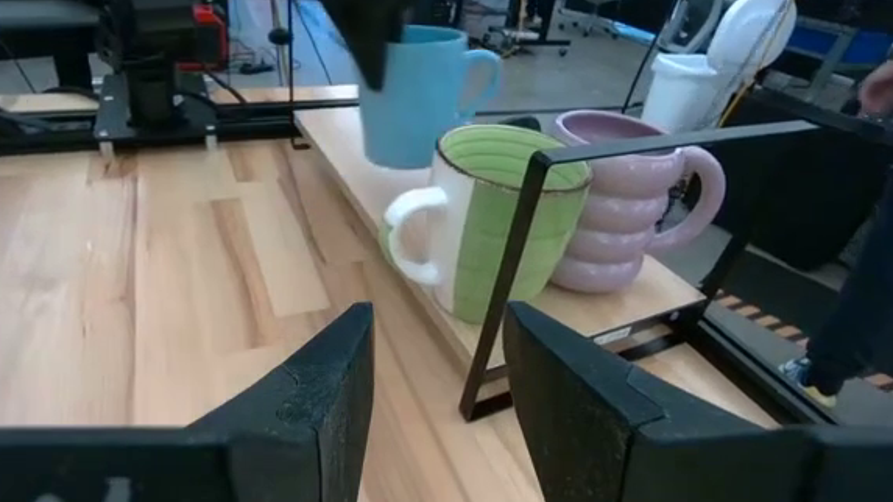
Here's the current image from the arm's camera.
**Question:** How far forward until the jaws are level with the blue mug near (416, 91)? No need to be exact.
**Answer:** 0.28 metres or so.

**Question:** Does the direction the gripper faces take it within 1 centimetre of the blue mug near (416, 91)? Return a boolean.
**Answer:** False

